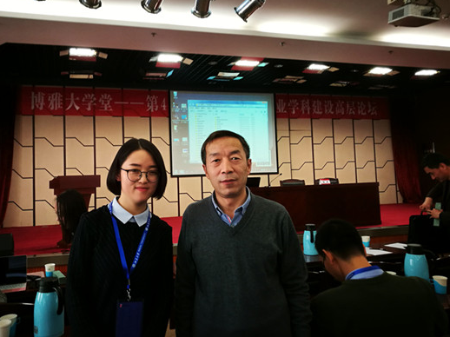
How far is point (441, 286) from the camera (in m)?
2.389
